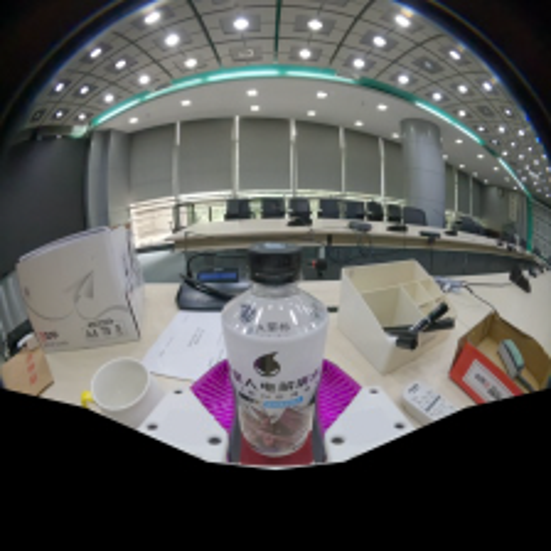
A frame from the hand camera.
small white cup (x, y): (119,382)
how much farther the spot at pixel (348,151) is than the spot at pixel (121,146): 1.55m.
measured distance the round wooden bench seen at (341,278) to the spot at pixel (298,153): Round wooden bench not visible.
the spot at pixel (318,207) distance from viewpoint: 5.07m.
